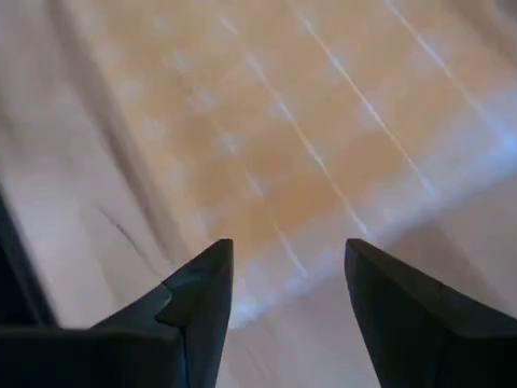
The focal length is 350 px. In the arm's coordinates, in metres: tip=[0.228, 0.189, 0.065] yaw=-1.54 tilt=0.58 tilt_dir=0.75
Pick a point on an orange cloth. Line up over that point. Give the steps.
Orange cloth: at (284, 141)
Where the gripper would land: (340, 241)
Error right in the image ≈ -0.029 m
Error up in the image ≈ 0.053 m
Image right, in the arm's axes = (cos(yaw), sin(yaw)) = (cos(-1.54), sin(-1.54)) = (0.031, -1.000)
Image up, in the arm's axes = (-sin(yaw), cos(yaw)) = (1.000, 0.031)
Move = error right × image right + error up × image up = -0.029 × (0.031, -1.000) + 0.053 × (1.000, 0.031) = (0.052, 0.031) m
Goal = tip + move = (0.228, 0.189) + (0.052, 0.031) = (0.280, 0.220) m
Length of the move = √(0.052² + 0.031²) = 0.061 m
Lined up to begin with (within 0.02 m)? 0.061 ≥ 0.02, so no
